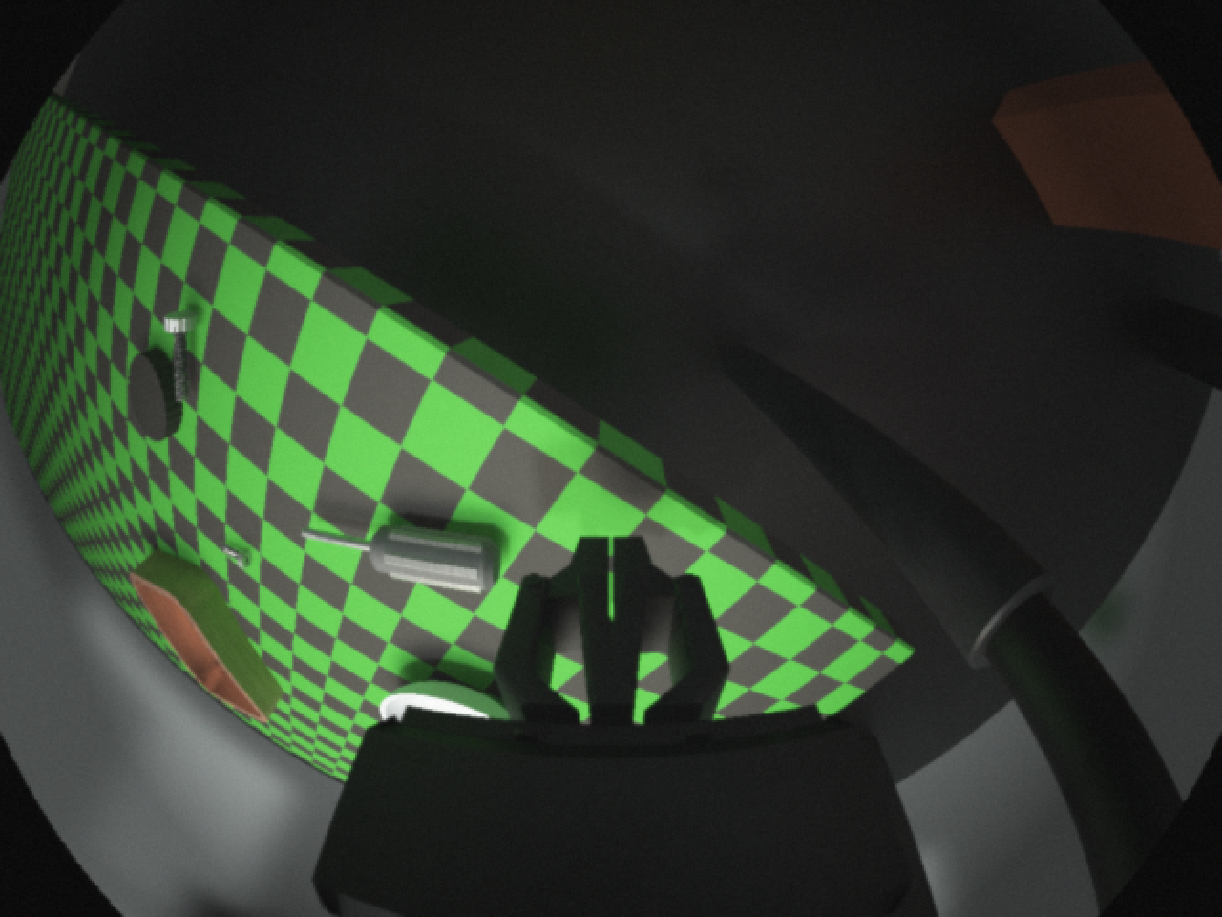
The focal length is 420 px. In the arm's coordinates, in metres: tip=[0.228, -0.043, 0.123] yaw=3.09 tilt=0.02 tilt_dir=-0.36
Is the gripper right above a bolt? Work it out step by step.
Bolt: pixel (243, 556)
Where the gripper would land: (612, 515)
Error right in the picture ≈ -0.218 m
Error up in the picture ≈ -0.038 m
Picture right, in the arm's axes = (cos(yaw), sin(yaw)) = (cos(3.09), sin(3.09)) = (-0.999, 0.052)
Picture up, in the arm's axes = (-sin(yaw), cos(yaw)) = (-0.052, -0.999)
Move = error right × picture right + error up × picture up = -0.218 × (-0.999, 0.052) + (-0.038) × (-0.052, -0.999) = (0.220, 0.027) m
New position = tip + move = (0.228, -0.043) + (0.220, 0.027) = (0.448, -0.016) m
Distance to move = √(0.220² + 0.027²) = 0.222 m
Lined up (within 0.02 m)? 0.222 ≥ 0.02, so no
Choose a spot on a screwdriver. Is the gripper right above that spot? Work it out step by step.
Screwdriver: pixel (426, 554)
Where the gripper would land: (612, 515)
Error right in the picture ≈ -0.073 m
Error up in the picture ≈ -0.010 m
Picture right, in the arm's axes = (cos(yaw), sin(yaw)) = (cos(3.09), sin(3.09)) = (-0.999, 0.052)
Picture up, in the arm's axes = (-sin(yaw), cos(yaw)) = (-0.052, -0.999)
Move = error right × picture right + error up × picture up = -0.073 × (-0.999, 0.052) + (-0.010) × (-0.052, -0.999) = (0.073, 0.006) m
New position = tip + move = (0.228, -0.043) + (0.073, 0.006) = (0.301, -0.037) m
Distance to move = √(0.073² + 0.006²) = 0.073 m
Lined up (within 0.02 m)? 0.073 ≥ 0.02, so no
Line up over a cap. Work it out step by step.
Cap: pixel (155, 394)
Where the gripper would land: (612, 515)
Error right in the picture ≈ -0.249 m
Error up in the picture ≈ 0.066 m
Picture right, in the arm's axes = (cos(yaw), sin(yaw)) = (cos(3.09), sin(3.09)) = (-0.999, 0.052)
Picture up, in the arm's axes = (-sin(yaw), cos(yaw)) = (-0.052, -0.999)
Move = error right × picture right + error up × picture up = -0.249 × (-0.999, 0.052) + 0.066 × (-0.052, -0.999) = (0.245, -0.079) m
New position = tip + move = (0.228, -0.043) + (0.245, -0.079) = (0.473, -0.122) m
Distance to move = √(0.245² + (-0.079)²) = 0.257 m
Lined up to begin with (within 0.02 m)? 0.257 ≥ 0.02, so no
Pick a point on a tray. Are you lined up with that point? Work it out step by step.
Tray: pixel (212, 629)
Where the gripper would land: (612, 515)
Error right in the picture ≈ -0.294 m
Error up in the picture ≈ -0.106 m
Picture right, in the arm's axes = (cos(yaw), sin(yaw)) = (cos(3.09), sin(3.09)) = (-0.999, 0.052)
Picture up, in the arm's axes = (-sin(yaw), cos(yaw)) = (-0.052, -0.999)
Move = error right × picture right + error up × picture up = -0.294 × (-0.999, 0.052) + (-0.106) × (-0.052, -0.999) = (0.299, 0.091) m
New position = tip + move = (0.228, -0.043) + (0.299, 0.091) = (0.527, 0.048) m
Distance to move = √(0.299² + 0.091²) = 0.313 m
Lined up (within 0.02 m)? 0.313 ≥ 0.02, so no
